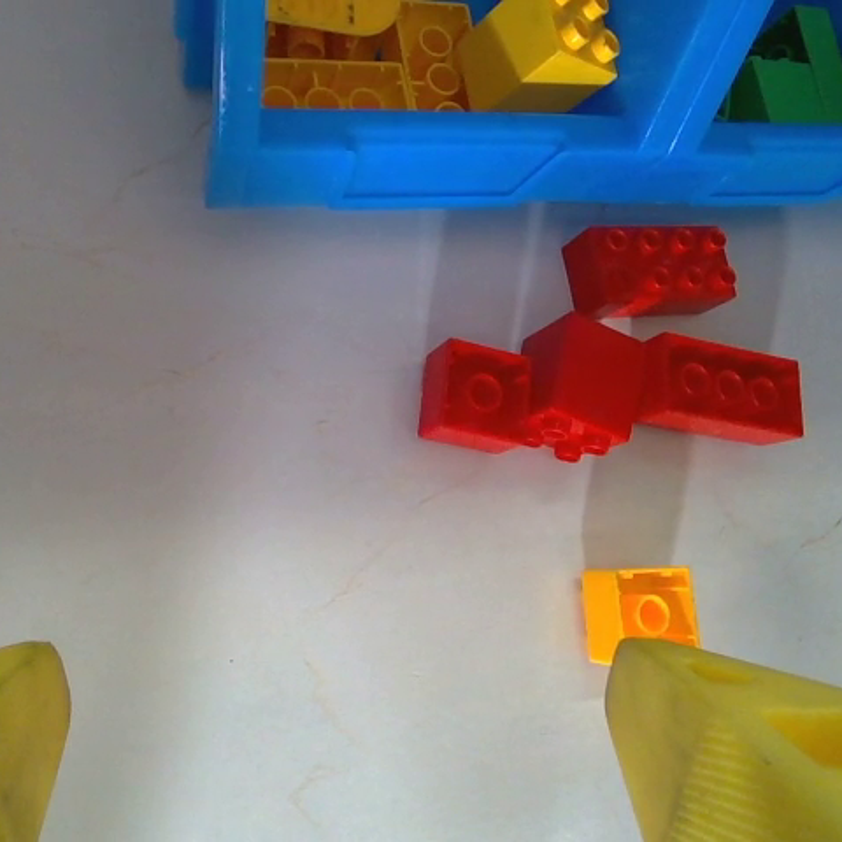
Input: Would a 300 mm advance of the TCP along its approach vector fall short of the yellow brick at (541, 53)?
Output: nope
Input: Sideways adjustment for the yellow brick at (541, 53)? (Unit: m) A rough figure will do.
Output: right 0.07
